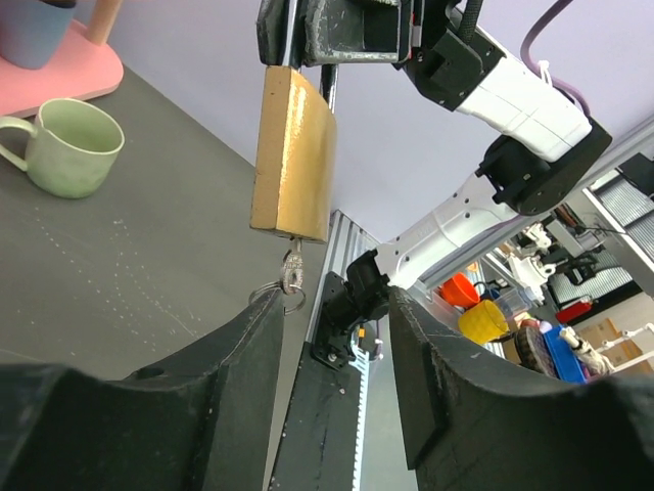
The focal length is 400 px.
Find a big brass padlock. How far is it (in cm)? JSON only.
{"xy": [291, 199], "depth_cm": 12.3}
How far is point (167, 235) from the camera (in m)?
0.561
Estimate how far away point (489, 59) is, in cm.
30.5
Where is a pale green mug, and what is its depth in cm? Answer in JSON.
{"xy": [51, 161], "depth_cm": 44.1}
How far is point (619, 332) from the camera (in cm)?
359.4
